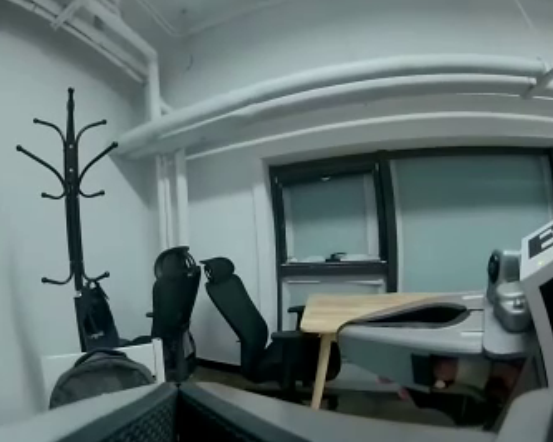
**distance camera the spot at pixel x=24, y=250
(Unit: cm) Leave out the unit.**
94.1

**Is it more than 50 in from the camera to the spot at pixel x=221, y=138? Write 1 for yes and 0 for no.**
1

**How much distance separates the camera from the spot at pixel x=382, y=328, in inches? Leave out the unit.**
6.4

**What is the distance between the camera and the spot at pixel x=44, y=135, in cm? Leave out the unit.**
116.4

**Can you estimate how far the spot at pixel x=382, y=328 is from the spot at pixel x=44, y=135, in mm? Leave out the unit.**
1954

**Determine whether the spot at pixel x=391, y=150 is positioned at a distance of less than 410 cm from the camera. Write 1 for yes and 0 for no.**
1

